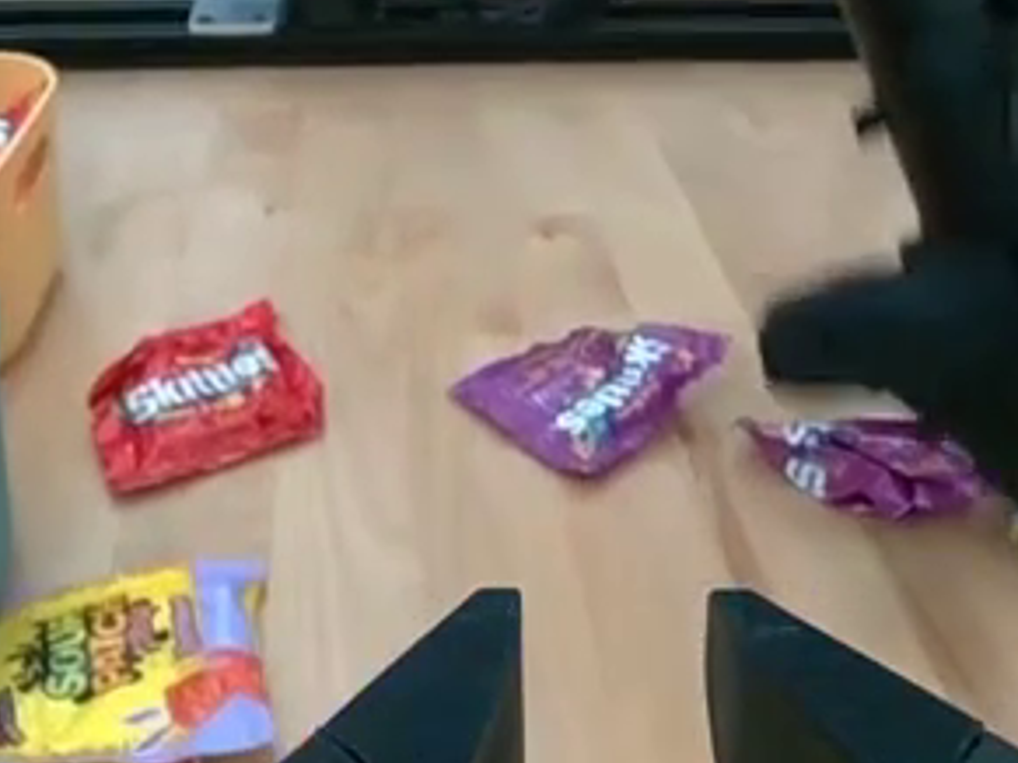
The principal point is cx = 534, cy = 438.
1. where is the purple crinkly candy packet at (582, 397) relative to the camera? answer as x, y, z in millimetres, using x right, y down, z forward.
(17, -15, 405)
